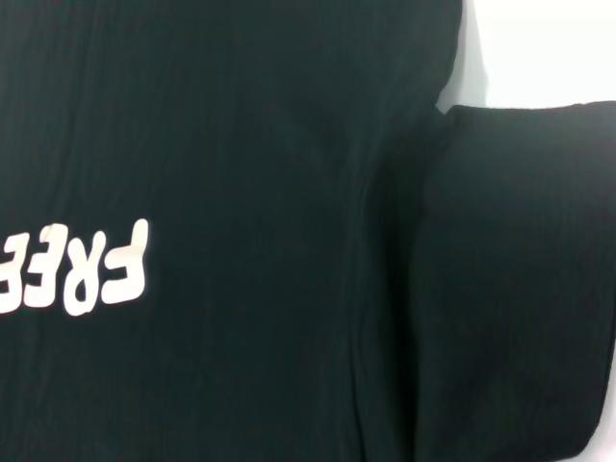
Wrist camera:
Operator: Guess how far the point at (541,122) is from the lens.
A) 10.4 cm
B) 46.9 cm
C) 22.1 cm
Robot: C
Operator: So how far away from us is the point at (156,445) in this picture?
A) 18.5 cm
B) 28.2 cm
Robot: B
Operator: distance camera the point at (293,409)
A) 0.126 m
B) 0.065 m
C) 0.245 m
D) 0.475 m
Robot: C
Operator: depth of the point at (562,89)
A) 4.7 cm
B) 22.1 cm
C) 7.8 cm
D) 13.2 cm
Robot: B
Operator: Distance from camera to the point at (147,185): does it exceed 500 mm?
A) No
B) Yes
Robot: A
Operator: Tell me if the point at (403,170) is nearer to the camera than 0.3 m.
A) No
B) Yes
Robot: B
